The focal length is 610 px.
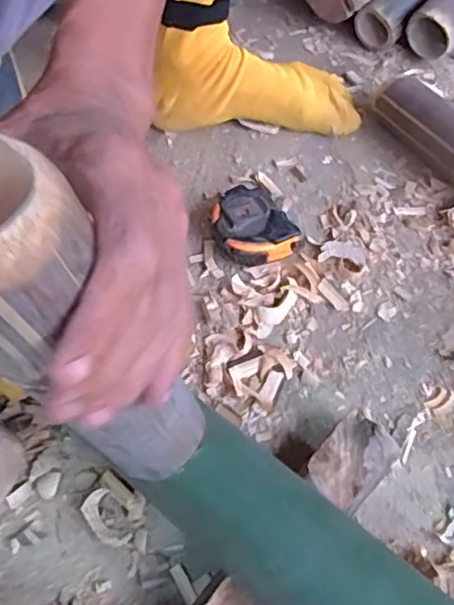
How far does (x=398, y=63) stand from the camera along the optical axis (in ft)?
2.066

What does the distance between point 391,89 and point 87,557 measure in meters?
0.454

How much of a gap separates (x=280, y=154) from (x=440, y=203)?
0.162 metres

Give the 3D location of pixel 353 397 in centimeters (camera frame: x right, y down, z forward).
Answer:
(10.0, 7.1, 46.3)

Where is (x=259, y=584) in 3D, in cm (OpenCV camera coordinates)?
(2.1, 14.8, 33.9)

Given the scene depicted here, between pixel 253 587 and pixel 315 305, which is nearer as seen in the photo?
pixel 253 587

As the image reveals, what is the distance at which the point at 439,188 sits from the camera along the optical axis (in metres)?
0.539

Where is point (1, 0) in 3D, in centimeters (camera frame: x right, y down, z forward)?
(-14.6, -20.4, 42.1)

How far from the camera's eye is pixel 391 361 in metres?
0.471

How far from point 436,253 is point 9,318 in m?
0.409

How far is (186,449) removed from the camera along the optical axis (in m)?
0.353

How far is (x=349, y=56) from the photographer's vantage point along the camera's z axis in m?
0.639

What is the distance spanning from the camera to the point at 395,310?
0.487m

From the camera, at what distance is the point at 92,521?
0.431 m

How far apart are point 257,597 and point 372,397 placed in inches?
6.72

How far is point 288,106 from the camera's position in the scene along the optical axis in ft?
1.840

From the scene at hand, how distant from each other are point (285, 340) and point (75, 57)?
283 mm

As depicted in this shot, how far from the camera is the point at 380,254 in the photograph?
51.4 cm

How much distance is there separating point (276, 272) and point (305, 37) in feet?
1.035

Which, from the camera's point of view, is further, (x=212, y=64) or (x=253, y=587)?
(x=212, y=64)
